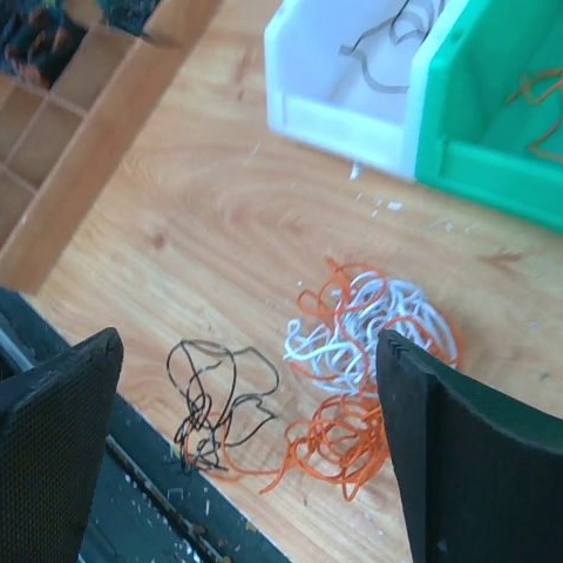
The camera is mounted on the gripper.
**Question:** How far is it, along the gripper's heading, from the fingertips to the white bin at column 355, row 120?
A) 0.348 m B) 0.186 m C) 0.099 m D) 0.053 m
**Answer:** B) 0.186 m

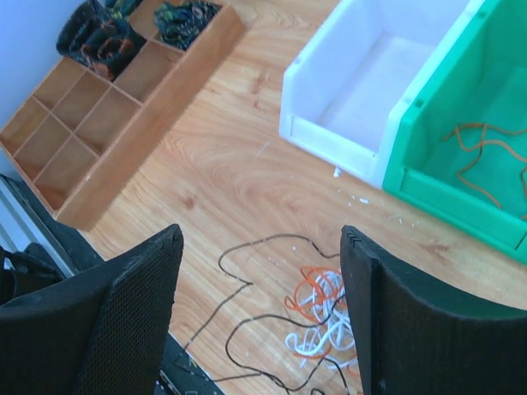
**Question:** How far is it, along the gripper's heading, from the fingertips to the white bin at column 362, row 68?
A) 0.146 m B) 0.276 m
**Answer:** B) 0.276 m

